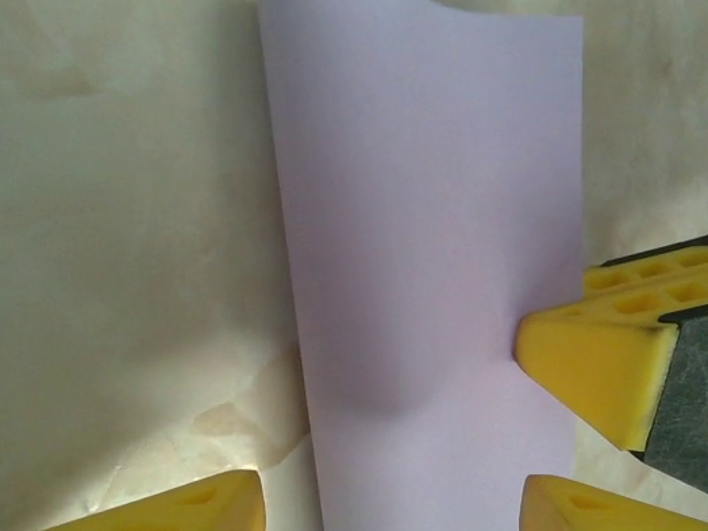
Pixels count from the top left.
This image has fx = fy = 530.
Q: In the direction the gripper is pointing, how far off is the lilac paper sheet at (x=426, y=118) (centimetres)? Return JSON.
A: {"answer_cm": 5.5}
